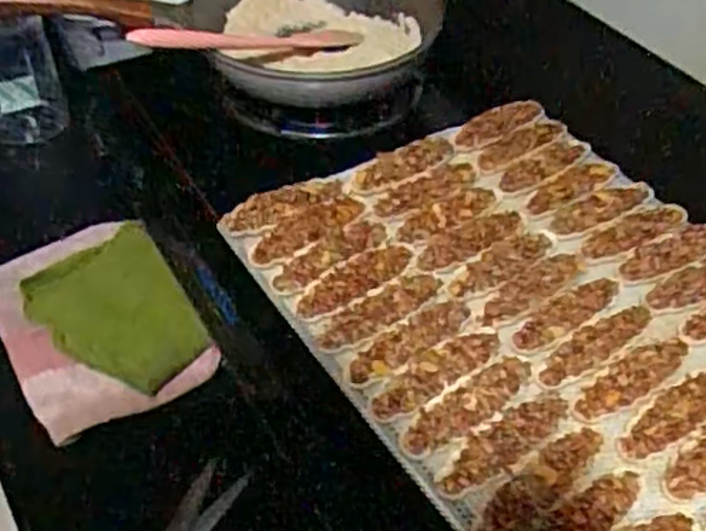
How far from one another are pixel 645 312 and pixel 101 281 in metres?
0.496

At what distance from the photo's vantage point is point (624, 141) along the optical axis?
72.2cm

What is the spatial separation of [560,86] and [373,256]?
0.914ft

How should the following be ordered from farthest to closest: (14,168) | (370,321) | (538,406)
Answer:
1. (14,168)
2. (370,321)
3. (538,406)

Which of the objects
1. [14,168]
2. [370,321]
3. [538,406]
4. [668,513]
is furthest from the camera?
[14,168]

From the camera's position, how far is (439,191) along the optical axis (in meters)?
0.663

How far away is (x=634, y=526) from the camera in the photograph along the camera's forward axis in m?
0.443

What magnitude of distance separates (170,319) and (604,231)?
0.387 m

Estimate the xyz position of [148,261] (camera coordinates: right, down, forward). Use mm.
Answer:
(-189, -3, 805)

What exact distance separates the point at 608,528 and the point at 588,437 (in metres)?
0.063

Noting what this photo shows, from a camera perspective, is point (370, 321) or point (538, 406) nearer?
point (538, 406)

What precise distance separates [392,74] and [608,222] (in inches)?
9.23

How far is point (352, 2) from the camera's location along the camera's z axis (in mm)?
958

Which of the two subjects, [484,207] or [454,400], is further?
[484,207]

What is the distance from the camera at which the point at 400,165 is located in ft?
2.236

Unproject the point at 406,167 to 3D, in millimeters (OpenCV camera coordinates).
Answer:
(46, -81, 680)

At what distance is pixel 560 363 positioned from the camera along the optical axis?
53.1cm

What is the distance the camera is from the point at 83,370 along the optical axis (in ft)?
2.348

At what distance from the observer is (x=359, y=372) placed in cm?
54.0

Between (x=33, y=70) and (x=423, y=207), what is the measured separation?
22.94 inches

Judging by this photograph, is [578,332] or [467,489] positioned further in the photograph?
[578,332]

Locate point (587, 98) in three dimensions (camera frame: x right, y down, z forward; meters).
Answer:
(0.221, -0.156, 0.747)

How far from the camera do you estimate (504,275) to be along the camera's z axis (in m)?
0.592
